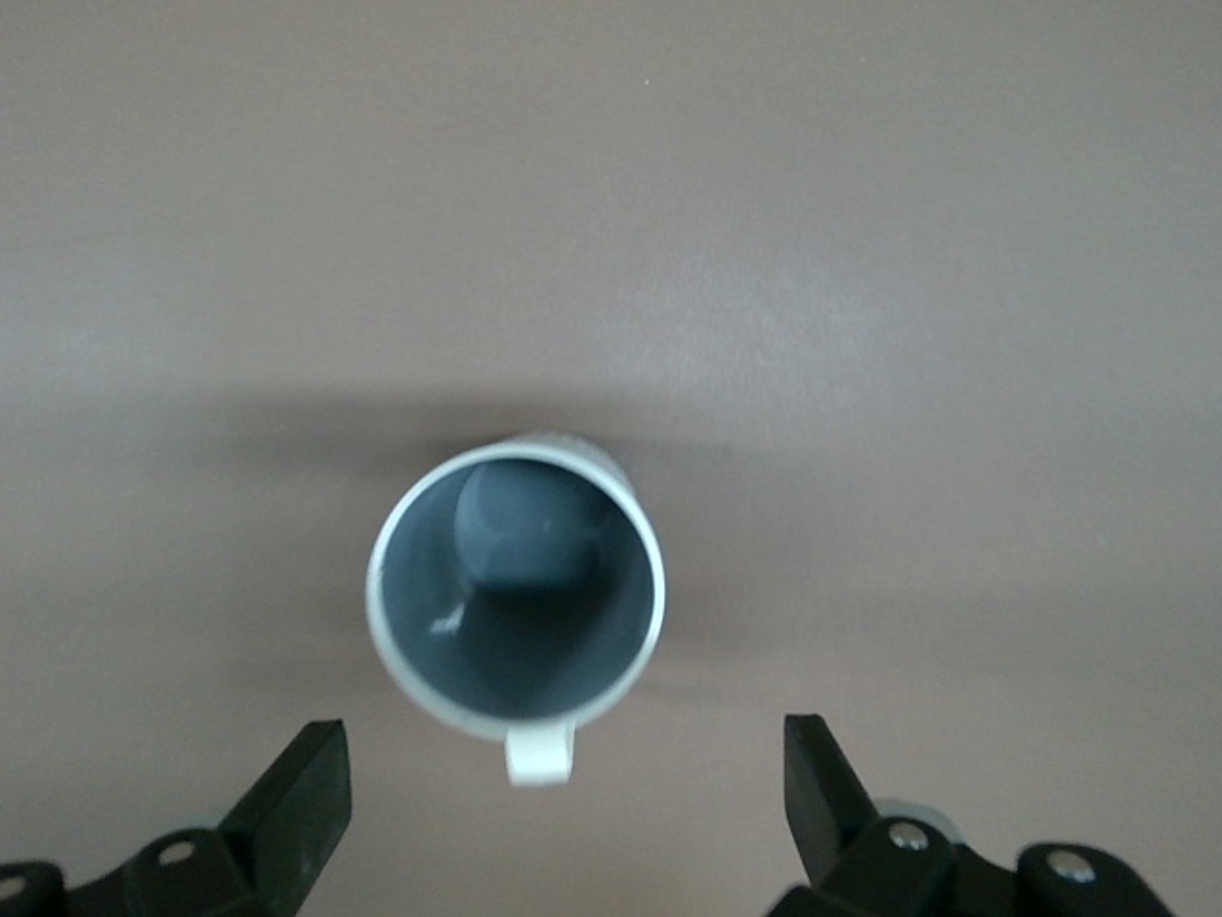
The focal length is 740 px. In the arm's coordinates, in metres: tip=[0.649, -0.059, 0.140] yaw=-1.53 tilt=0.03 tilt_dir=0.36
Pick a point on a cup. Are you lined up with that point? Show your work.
Cup: at (514, 583)
Where the gripper would land: (588, 581)
Offset right in the image ≈ -0.029 m
Offset up in the image ≈ -0.001 m
Image right, in the arm's axes = (cos(yaw), sin(yaw)) = (cos(-1.53), sin(-1.53)) = (0.041, -0.999)
Image up, in the arm's axes = (-sin(yaw), cos(yaw)) = (0.999, 0.041)
Move = offset right × image right + offset up × image up = -0.029 × (0.041, -0.999) + (-0.001) × (0.999, 0.041) = (-0.002, 0.029) m
Target = tip + move = (0.649, -0.059) + (-0.002, 0.029) = (0.647, -0.030) m
Length of the move = √((-0.002)² + 0.029²) = 0.029 m
Lined up (within 0.02 m)? 0.029 ≥ 0.02, so no
